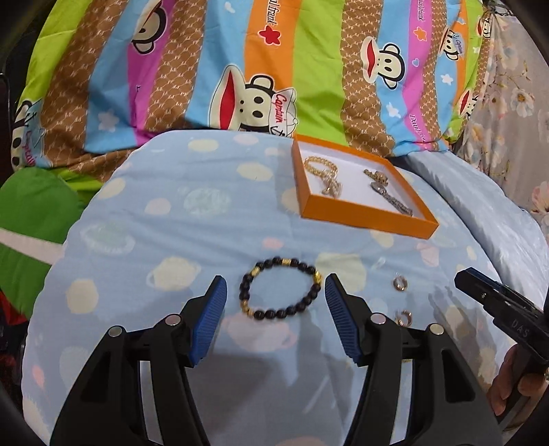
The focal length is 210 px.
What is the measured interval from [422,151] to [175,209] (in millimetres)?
697

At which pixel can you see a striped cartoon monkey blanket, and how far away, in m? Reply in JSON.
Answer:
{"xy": [275, 69], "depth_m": 0.420}

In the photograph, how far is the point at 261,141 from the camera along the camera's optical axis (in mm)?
375

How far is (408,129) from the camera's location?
54.7cm

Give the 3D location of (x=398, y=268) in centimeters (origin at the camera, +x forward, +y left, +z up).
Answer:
(20.0, -13.7, -5.0)

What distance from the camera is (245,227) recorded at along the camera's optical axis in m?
0.206

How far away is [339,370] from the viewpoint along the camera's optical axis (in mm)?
119

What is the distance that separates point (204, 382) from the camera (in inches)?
3.93

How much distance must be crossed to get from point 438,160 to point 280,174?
1.964 feet

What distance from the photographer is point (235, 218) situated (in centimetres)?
21.4

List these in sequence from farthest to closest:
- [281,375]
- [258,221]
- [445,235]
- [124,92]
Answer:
1. [124,92]
2. [445,235]
3. [258,221]
4. [281,375]

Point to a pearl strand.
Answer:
[324,175]

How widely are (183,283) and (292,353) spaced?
0.318ft

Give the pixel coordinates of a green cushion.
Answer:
(31, 206)

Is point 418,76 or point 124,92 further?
point 418,76

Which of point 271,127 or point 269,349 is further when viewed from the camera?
point 271,127

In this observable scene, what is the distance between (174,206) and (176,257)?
6.8cm

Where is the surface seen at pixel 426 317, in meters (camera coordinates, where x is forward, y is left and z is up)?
(0.157, -0.154, -0.096)

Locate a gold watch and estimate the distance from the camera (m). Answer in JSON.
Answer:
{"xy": [377, 176], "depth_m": 0.351}

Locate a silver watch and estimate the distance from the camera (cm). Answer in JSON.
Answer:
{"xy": [391, 199], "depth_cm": 30.7}

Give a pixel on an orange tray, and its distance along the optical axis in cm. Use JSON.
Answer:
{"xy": [364, 213], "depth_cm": 22.6}

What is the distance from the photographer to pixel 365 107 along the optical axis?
49.6 cm

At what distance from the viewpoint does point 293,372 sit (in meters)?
0.116
